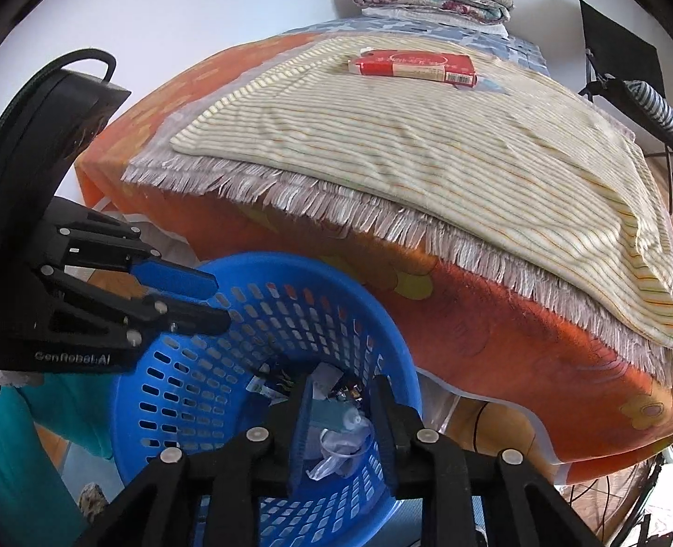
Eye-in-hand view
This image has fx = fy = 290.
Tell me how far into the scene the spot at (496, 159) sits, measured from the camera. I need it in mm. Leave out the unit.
187
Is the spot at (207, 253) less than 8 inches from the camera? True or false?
false
